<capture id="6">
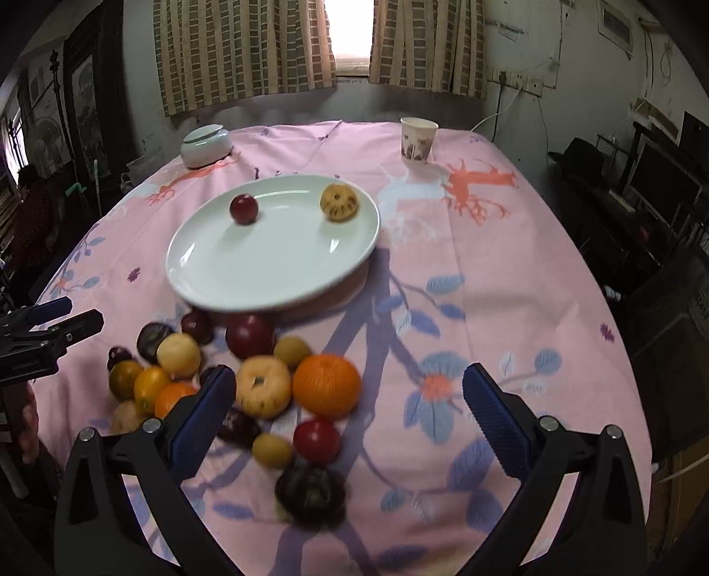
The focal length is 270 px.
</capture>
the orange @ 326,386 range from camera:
16.4 cm.
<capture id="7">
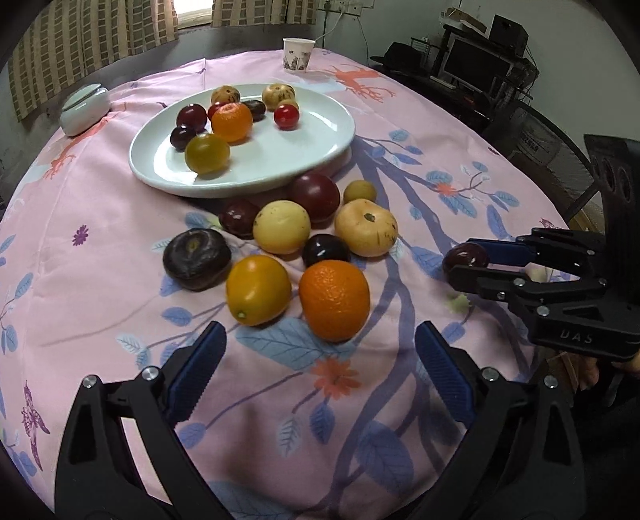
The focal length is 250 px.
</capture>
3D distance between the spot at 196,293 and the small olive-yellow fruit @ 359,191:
14.4 cm.
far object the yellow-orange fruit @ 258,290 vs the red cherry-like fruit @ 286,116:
The red cherry-like fruit.
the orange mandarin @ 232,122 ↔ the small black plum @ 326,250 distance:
17.5 cm.
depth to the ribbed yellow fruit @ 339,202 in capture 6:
31.8 cm.
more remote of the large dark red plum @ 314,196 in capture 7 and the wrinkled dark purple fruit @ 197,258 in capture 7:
The large dark red plum.
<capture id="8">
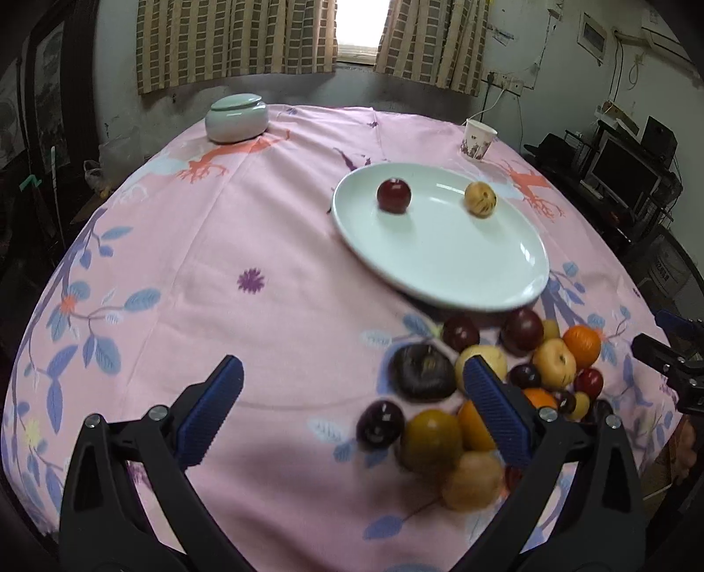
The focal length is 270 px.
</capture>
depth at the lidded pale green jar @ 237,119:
41.8 cm.
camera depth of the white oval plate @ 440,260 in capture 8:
26.4 cm.
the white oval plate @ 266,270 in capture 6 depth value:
28.0 cm.
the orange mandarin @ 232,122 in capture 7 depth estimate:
21.6 cm.
